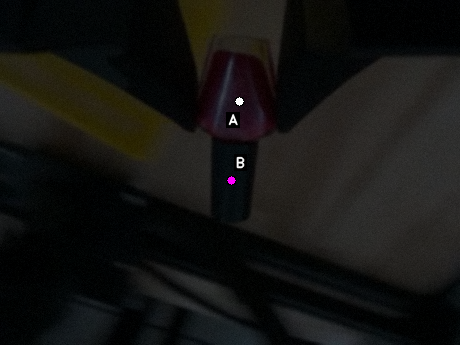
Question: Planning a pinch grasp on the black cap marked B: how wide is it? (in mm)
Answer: 15 millimetres.

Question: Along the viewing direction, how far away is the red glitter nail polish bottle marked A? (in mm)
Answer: 90 millimetres.

